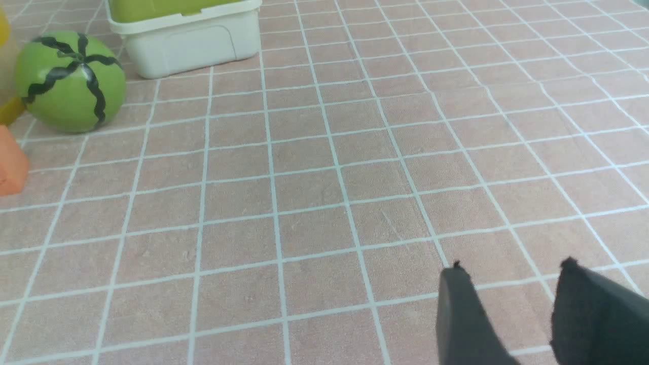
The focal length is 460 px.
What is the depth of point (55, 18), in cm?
57.5
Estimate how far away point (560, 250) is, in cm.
25.4
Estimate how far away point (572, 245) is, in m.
0.256
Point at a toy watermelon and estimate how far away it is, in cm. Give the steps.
Location: (70, 81)
Opposite edges: (26, 106), (114, 54)
Span in the image = sqrt((114 - 26)**2 + (106 - 54)**2) = 102 px
Real span ~ 7.4 cm
Depth = focal length * real span / span in the image = 460 * 7.4 / 102 = 33.4 cm
